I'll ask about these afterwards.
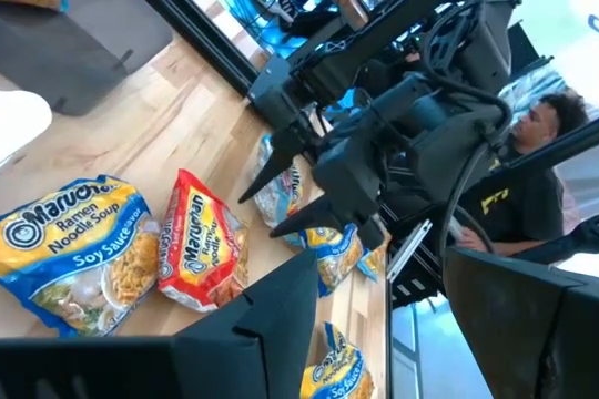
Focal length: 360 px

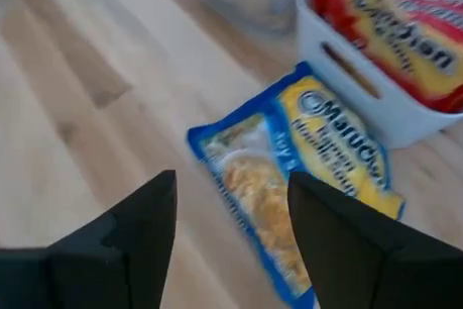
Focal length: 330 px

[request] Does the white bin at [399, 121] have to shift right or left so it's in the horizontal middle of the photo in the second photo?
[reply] Left.
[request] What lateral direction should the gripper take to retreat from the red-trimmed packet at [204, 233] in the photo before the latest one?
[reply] Right.
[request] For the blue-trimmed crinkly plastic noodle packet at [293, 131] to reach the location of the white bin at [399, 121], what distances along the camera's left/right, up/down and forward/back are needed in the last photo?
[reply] Right by 6.5 centimetres, up by 0.7 centimetres and back by 2.8 centimetres.
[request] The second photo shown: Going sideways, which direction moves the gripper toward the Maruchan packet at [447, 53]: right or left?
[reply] Right.
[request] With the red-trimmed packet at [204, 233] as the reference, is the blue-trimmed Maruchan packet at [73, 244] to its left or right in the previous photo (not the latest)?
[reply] Left.
